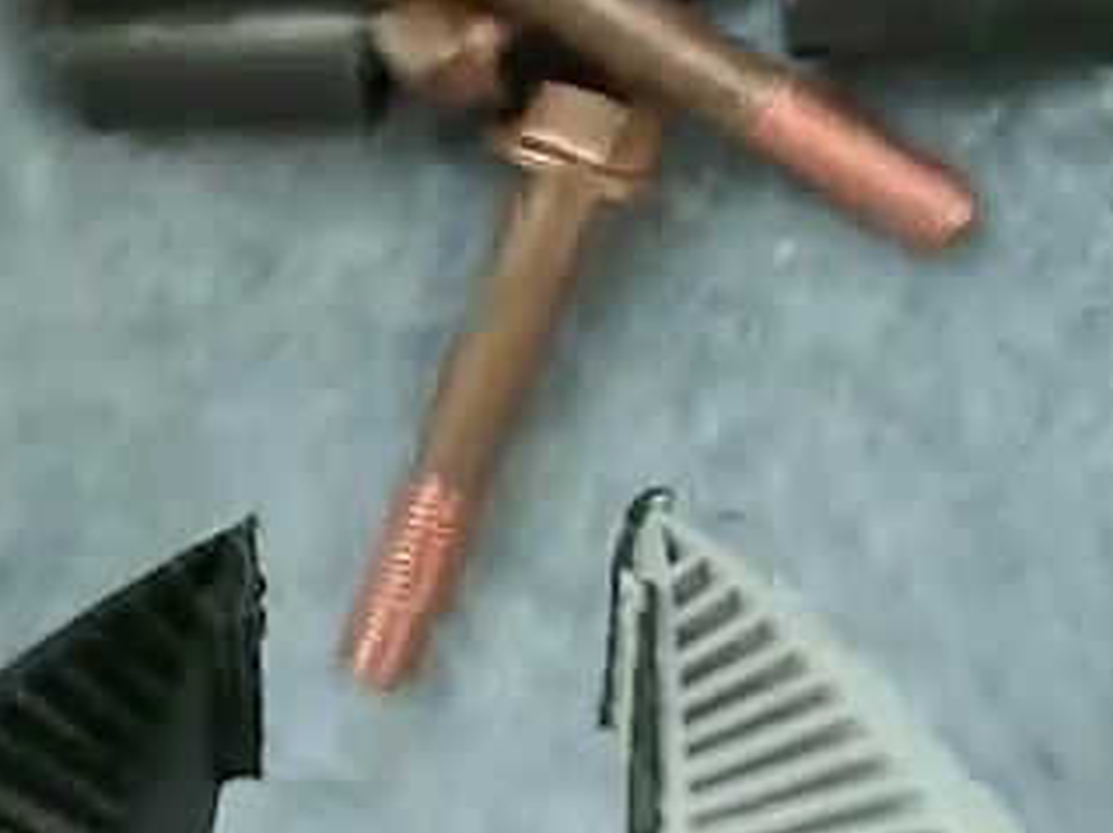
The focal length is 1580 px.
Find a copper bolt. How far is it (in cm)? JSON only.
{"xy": [582, 148], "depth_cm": 16.5}
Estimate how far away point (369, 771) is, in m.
0.196
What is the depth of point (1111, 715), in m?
0.181
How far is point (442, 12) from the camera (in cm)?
16.7
